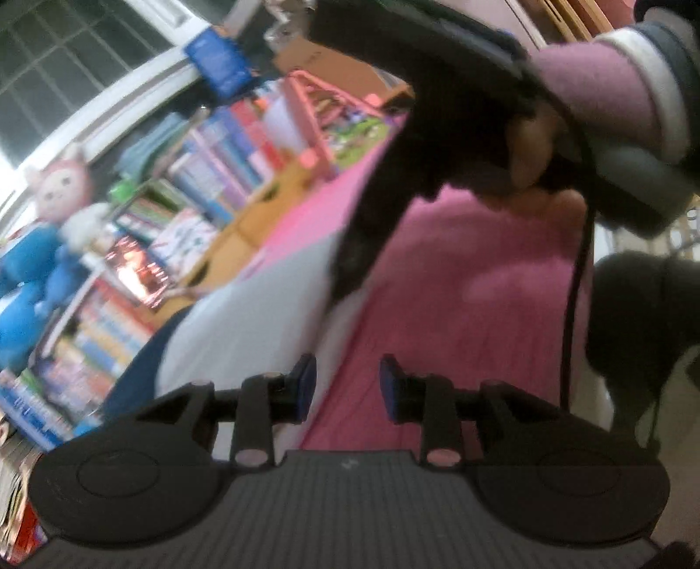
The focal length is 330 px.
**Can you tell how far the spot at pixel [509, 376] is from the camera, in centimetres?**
12.5 cm

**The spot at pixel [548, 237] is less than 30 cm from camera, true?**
yep

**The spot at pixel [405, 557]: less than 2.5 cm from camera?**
nope

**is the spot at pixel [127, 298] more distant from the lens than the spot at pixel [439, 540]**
yep

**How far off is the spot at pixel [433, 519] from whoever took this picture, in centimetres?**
4.4 cm

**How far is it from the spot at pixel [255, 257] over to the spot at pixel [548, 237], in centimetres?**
53.4 cm

